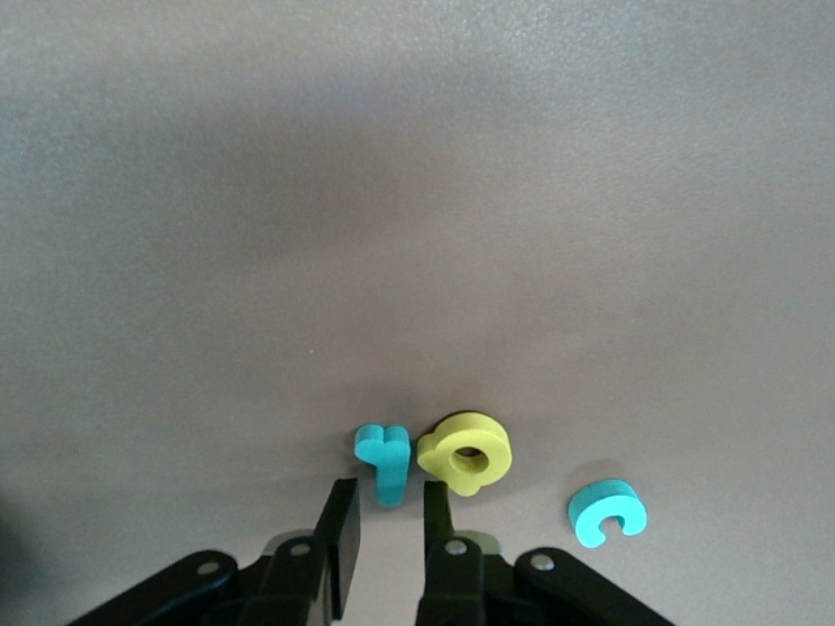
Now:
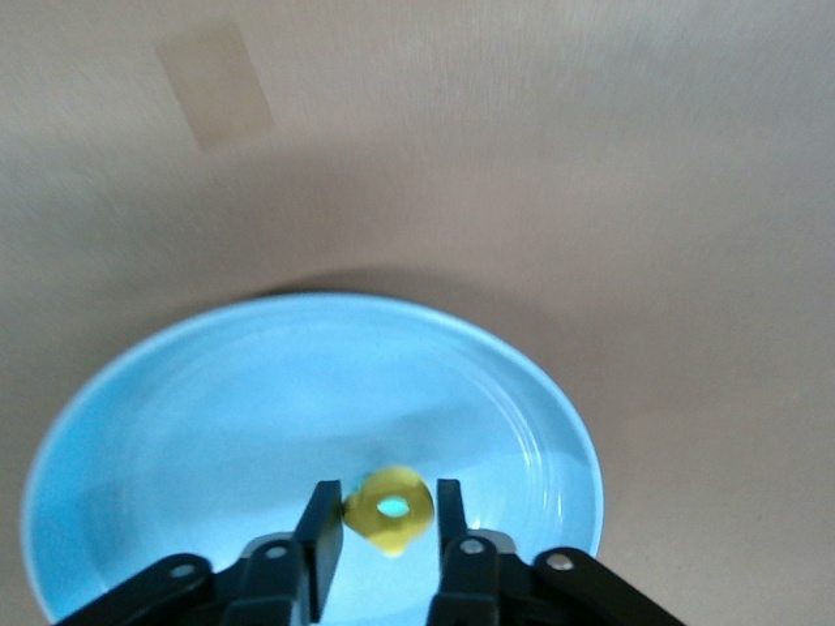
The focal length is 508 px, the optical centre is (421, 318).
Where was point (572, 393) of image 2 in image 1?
out of view
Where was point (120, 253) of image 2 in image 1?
out of view
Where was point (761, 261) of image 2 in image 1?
[115, 317]
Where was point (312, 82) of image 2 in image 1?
out of view
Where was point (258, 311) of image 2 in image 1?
out of view
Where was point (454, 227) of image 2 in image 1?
out of view
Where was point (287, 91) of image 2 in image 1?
out of view
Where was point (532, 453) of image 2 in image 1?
out of view
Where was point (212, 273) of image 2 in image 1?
out of view
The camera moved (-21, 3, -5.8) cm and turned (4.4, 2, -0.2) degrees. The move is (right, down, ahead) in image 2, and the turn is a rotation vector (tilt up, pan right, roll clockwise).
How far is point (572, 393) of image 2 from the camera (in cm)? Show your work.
Match in image 1: out of view, so can't triangulate
Estimated depth ≈ 19.5 cm
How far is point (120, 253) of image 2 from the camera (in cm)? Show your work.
Match in image 1: out of view, so can't triangulate
Estimated depth ≈ 15.5 cm
